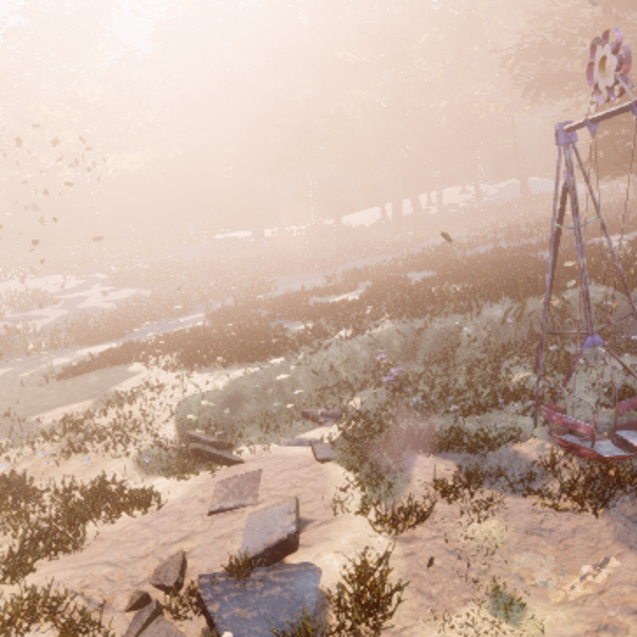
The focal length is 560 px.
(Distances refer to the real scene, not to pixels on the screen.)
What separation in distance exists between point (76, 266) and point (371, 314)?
43056 mm

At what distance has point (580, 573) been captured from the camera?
8.04 m

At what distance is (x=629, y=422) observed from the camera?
10699 millimetres

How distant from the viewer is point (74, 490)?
1317 centimetres

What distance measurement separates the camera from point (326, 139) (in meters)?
54.7

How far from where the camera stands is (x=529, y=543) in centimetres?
862

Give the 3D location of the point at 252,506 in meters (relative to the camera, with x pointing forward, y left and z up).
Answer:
(11.40, 1.30, -3.81)

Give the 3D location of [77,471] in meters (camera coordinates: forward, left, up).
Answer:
(14.99, 6.27, -4.02)

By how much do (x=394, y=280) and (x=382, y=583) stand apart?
993 inches

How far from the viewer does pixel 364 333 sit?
2044cm

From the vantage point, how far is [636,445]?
10.0 metres

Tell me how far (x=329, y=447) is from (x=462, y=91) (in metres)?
56.8

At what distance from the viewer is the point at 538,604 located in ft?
23.9

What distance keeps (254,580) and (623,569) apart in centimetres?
528

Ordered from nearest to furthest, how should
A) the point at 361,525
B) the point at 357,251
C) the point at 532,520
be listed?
the point at 532,520 → the point at 361,525 → the point at 357,251

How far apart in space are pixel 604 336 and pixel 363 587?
12.9 m

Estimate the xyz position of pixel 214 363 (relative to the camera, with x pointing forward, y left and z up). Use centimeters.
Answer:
(2085, 379, -165)

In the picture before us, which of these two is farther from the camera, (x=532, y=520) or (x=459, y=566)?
(x=532, y=520)

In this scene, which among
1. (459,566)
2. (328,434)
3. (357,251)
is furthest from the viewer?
(357,251)

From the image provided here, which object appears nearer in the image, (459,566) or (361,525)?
(459,566)

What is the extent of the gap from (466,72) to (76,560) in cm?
5874

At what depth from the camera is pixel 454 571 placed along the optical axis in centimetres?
830

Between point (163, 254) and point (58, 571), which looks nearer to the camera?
point (58, 571)
